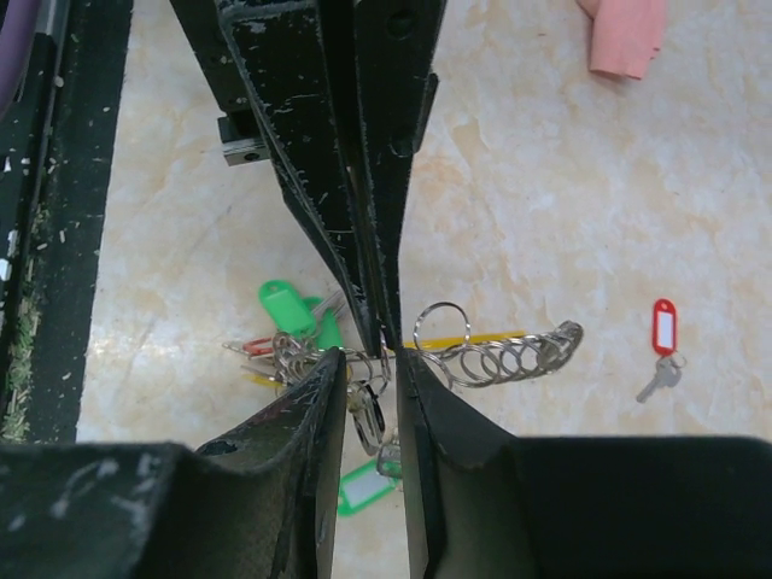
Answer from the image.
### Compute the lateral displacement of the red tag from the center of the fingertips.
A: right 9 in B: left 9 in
A: right 9 in

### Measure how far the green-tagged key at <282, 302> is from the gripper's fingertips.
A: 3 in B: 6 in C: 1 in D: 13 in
B: 6 in

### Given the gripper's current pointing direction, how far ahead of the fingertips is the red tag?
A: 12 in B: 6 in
B: 6 in

